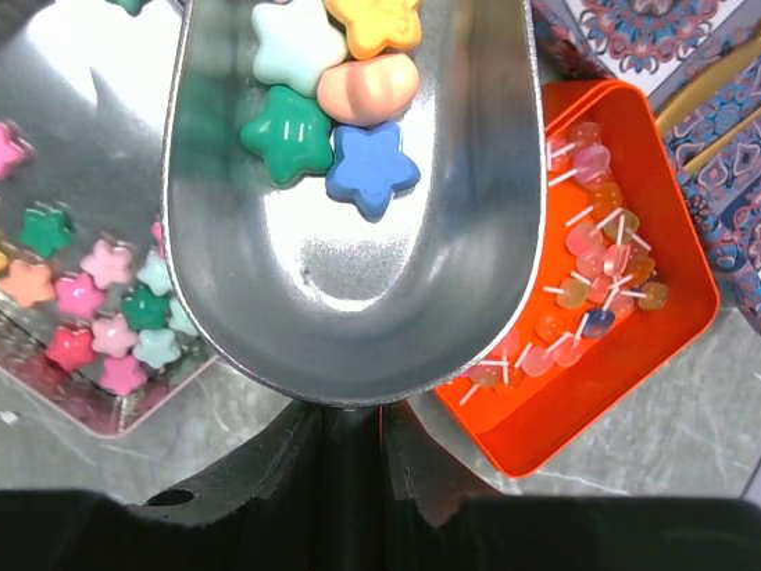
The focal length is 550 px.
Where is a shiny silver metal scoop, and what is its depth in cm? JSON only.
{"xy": [339, 309], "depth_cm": 13.5}
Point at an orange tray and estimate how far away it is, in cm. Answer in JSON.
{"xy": [521, 424], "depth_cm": 39.2}
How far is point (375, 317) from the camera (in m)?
0.134
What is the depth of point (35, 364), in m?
0.272
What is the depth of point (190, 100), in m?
0.115
